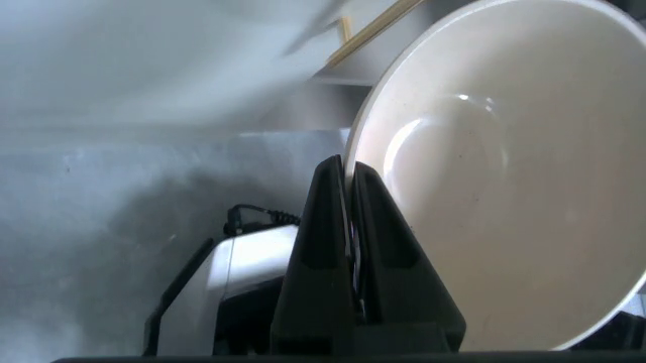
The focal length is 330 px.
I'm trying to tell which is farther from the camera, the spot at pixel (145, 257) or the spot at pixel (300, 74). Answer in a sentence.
The spot at pixel (145, 257) sits farther back.
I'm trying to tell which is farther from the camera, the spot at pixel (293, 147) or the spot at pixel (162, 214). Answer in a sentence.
The spot at pixel (293, 147) sits farther back.
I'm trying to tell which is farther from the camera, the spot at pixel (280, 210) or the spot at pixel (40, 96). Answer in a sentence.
The spot at pixel (280, 210) sits farther back.
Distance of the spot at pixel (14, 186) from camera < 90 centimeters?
yes
